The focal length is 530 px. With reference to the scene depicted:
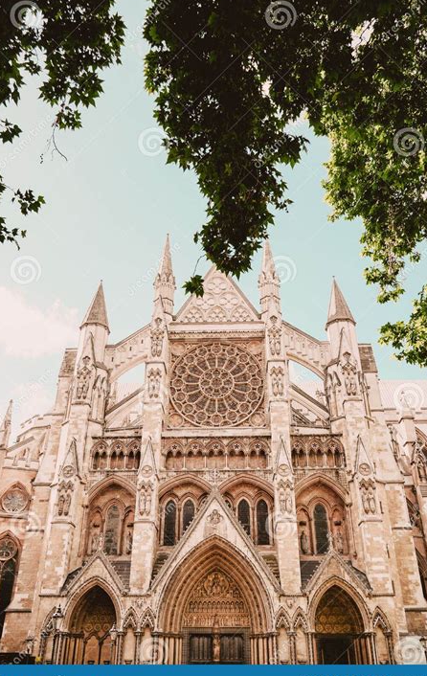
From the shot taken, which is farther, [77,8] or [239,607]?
[239,607]

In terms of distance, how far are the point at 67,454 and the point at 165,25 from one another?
19.5 metres

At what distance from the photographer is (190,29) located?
945 centimetres

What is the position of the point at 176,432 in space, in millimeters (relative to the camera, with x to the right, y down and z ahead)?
(-1795, 4598, 26012)

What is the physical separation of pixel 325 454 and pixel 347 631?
7.33 metres

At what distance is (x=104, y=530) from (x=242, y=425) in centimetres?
806

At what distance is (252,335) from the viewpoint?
28817 millimetres

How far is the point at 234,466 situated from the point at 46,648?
34.4ft

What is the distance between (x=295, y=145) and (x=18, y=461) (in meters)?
28.2

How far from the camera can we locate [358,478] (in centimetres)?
2330

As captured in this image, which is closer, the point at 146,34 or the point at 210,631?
the point at 146,34

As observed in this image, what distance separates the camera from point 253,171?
35.3 feet

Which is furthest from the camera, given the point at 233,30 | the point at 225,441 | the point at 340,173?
the point at 225,441

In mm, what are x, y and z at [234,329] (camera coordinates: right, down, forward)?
(1128, -440, 29280)

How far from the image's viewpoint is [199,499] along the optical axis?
2444 centimetres

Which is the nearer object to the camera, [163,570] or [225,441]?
[163,570]

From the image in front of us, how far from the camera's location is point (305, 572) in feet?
74.0

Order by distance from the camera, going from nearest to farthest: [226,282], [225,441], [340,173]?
1. [340,173]
2. [225,441]
3. [226,282]

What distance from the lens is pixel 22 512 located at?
100 feet

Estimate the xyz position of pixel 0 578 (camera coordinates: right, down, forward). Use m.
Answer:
(-11.30, 12.78, 28.32)

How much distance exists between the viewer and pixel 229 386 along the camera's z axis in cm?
2756

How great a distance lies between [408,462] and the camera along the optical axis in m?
32.9

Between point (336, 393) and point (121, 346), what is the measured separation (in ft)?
38.9
